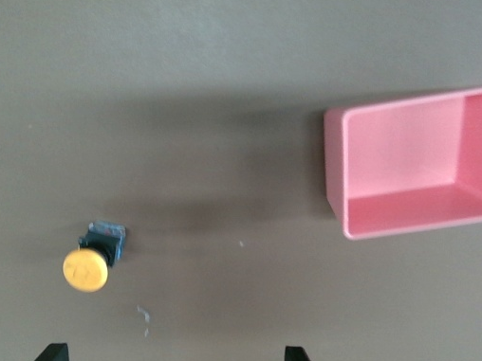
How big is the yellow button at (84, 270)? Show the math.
Actual span ~ 3.8 cm
Opposite edges: (63, 270), (107, 270)
Apparent span = 107 - 63 = 44 px
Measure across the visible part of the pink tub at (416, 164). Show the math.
Actual span ~ 12.0 cm
Opposite edges: (410, 99), (428, 228)
Apparent span = sqrt((428 - 410)**2 + (228 - 99)**2) = 130 px
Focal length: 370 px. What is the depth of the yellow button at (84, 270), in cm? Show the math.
Distance = focal length * actual span / apparent span = 370 * 3.8 / 44 = 32.0 cm
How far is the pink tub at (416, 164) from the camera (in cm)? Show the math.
Distance = focal length * actual span / apparent span = 370 * 12.0 / 130 = 34.2 cm
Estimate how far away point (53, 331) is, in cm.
43.8
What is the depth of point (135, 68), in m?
0.33
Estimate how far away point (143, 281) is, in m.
0.41
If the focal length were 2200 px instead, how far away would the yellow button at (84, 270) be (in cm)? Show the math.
Distance = focal length * actual span / apparent span = 2200 * 3.8 / 44 = 190.0 cm
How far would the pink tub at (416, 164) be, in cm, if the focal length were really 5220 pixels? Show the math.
Distance = focal length * actual span / apparent span = 5220 * 12.0 / 130 = 481.8 cm
